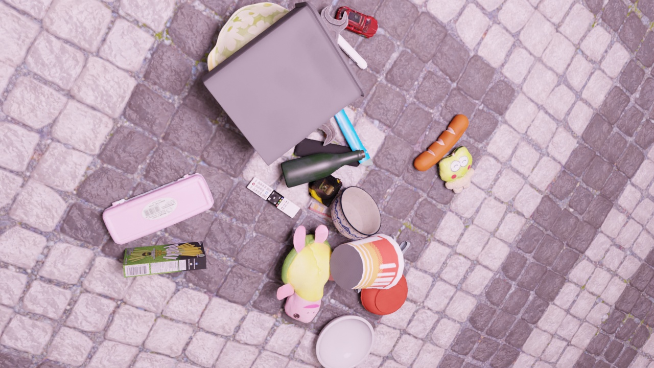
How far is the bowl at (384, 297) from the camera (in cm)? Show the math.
Opposite edges: (361, 303), (407, 288)
Actual size across the view ≈ 11.7 cm
Size in the image = √((407 − 361)² + (303 − 288)²) = 48 px
Focal length ≈ 470 px
Depth = focal length × actual size ÷ size in the image = 470 × 11.7 ÷ 48 = 114.6 cm
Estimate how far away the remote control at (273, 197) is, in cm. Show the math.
Opposite edges: (250, 181), (296, 213)
Actual size across the view ≈ 12.0 cm
Size in the image = √((296 − 250)² + (213 − 181)²) = 56 px
Depth = focal length × actual size ÷ size in the image = 470 × 12.0 ÷ 56 = 100.7 cm
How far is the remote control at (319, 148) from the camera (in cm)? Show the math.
Opposite edges: (293, 151), (359, 163)
Actual size across the view ≈ 14.2 cm
Size in the image = √((359 − 293)² + (163 − 151)²) = 67 px
Depth = focal length × actual size ÷ size in the image = 470 × 14.2 ÷ 67 = 99.6 cm
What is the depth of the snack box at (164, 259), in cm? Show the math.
Opposite edges: (123, 263), (205, 254)
Actual size across the view ≈ 16.2 cm
Size in the image = √((205 − 123)² + (263 − 254)²) = 82 px
Depth = focal length × actual size ÷ size in the image = 470 × 16.2 ÷ 82 = 92.9 cm
